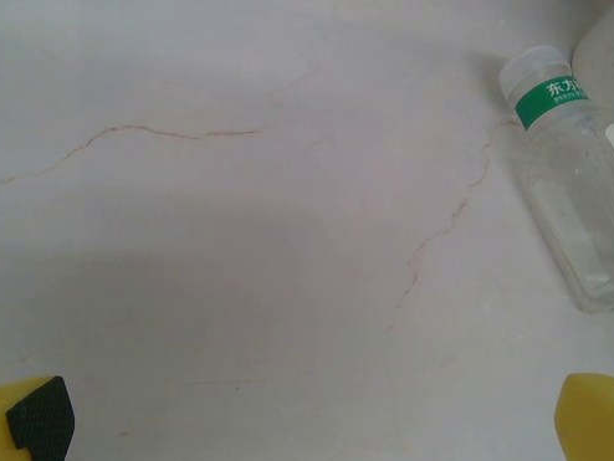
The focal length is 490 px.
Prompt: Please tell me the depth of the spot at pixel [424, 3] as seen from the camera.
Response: ~36.5 cm.

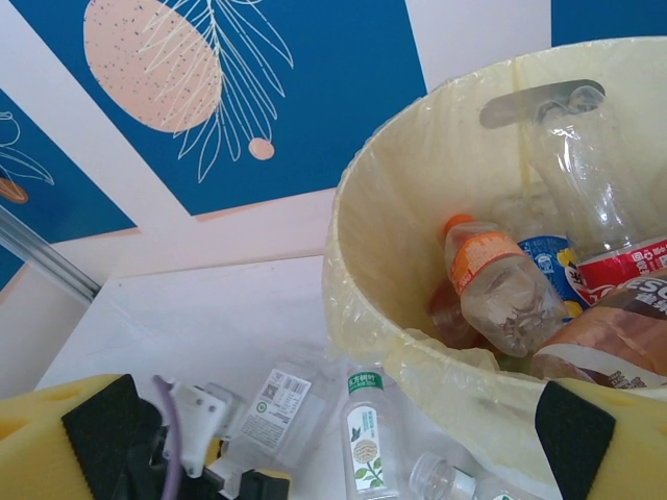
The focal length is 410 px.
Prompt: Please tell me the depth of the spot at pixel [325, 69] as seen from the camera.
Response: ~45.2 cm.

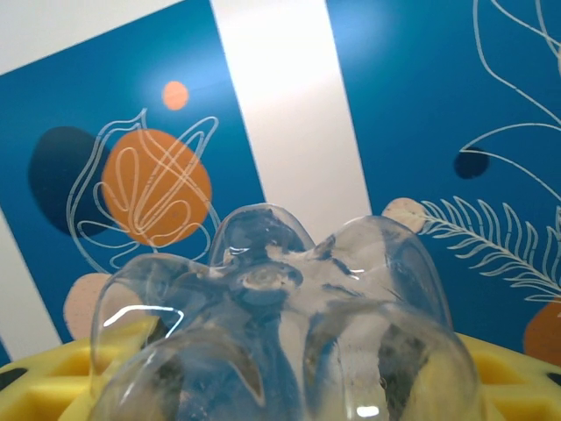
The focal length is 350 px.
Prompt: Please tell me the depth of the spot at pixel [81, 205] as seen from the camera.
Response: ~49.8 cm.

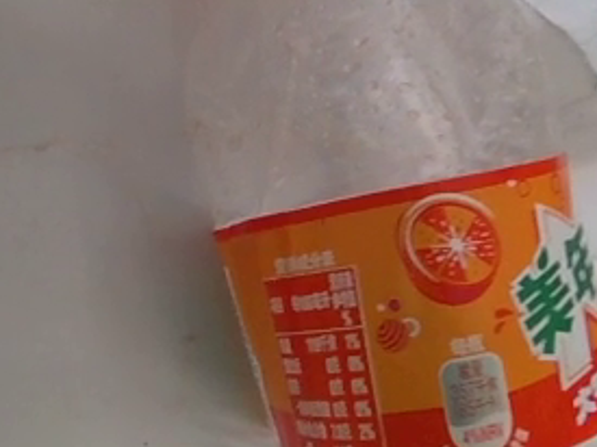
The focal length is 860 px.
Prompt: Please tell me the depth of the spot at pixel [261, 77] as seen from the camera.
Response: ~13.2 cm.

